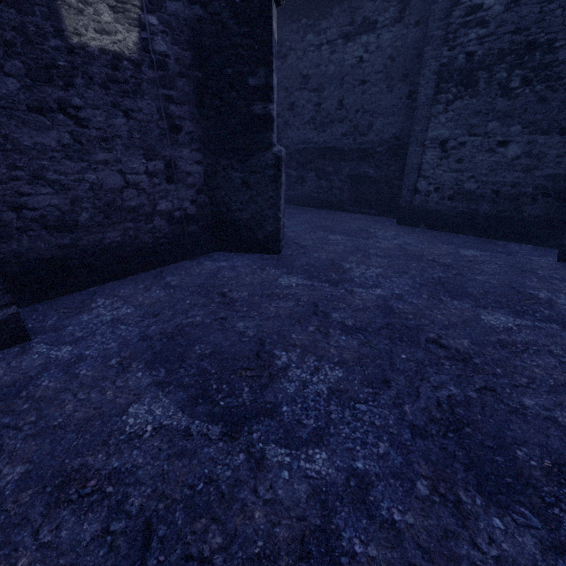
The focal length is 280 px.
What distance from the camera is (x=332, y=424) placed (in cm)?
256

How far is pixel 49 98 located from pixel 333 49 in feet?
30.5

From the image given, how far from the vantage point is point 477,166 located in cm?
762

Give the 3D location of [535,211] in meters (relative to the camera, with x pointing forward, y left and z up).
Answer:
(7.12, -6.36, 1.79)

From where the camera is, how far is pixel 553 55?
6145 millimetres

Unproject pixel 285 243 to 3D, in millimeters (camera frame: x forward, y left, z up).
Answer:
(7629, -60, 1061)

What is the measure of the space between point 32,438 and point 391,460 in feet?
10.0

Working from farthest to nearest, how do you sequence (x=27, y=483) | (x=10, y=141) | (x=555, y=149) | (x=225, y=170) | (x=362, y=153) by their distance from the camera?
1. (x=362, y=153)
2. (x=555, y=149)
3. (x=225, y=170)
4. (x=10, y=141)
5. (x=27, y=483)

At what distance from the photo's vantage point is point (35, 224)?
171 inches

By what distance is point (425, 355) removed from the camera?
342cm

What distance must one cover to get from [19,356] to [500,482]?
503 cm

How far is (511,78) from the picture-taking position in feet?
21.9

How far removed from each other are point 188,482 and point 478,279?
5.75 meters

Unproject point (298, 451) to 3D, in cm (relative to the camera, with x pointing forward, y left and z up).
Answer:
(233, -13, -139)

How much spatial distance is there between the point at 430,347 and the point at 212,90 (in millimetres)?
5945

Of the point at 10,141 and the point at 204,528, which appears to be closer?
the point at 204,528

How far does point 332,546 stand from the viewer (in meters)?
1.77

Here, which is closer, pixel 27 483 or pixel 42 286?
pixel 27 483

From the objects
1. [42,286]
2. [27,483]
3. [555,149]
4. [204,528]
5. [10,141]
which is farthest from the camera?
[555,149]

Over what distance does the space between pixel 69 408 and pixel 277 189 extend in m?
5.11

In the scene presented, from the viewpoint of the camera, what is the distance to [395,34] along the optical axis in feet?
27.7

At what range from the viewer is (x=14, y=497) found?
2.03m

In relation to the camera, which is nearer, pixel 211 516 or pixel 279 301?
pixel 211 516
